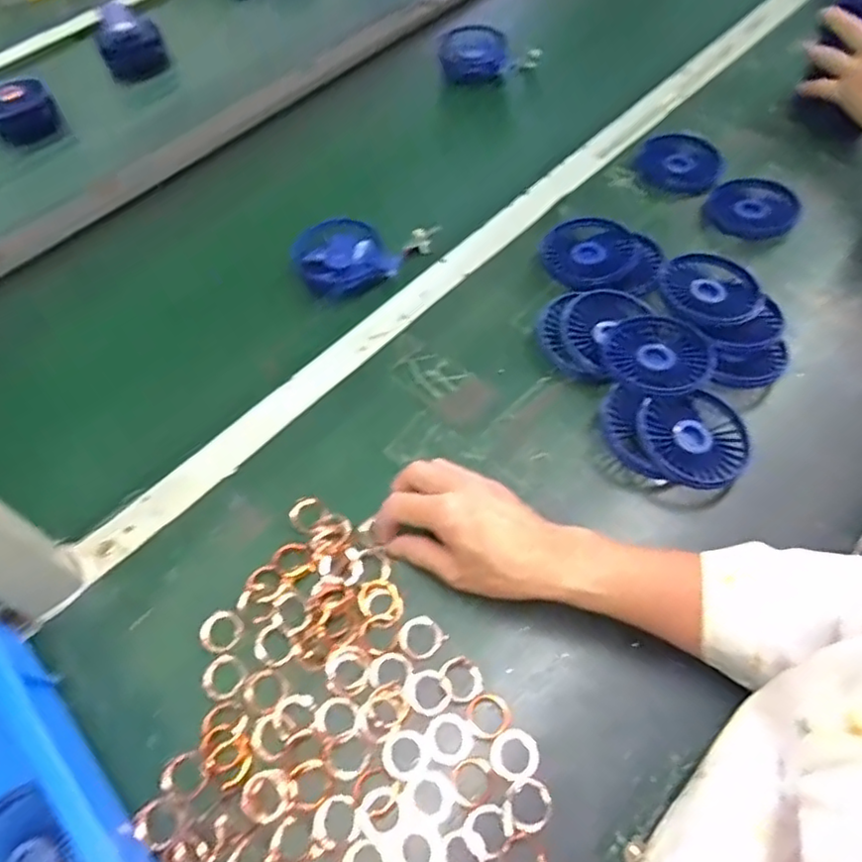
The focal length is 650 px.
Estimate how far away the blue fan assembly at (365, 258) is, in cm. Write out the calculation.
Endpoints: (296, 240), (430, 253)
Physical size ≈ 13.7 cm
Size in pixels = √((430 - 296)² + (253 - 240)²) = 135 px
Distance from the camera = focal length · physical size / size in pixels = 650 · 13.7 / 135 = 66.0 cm
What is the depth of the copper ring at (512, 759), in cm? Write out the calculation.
Endpoints: (512, 727), (512, 783)
Physical size ≈ 3.5 cm
Size in pixels = 783 - 727 = 56 px
Distance from the camera = focal length · physical size / size in pixels = 650 · 3.5 / 56 = 40.6 cm
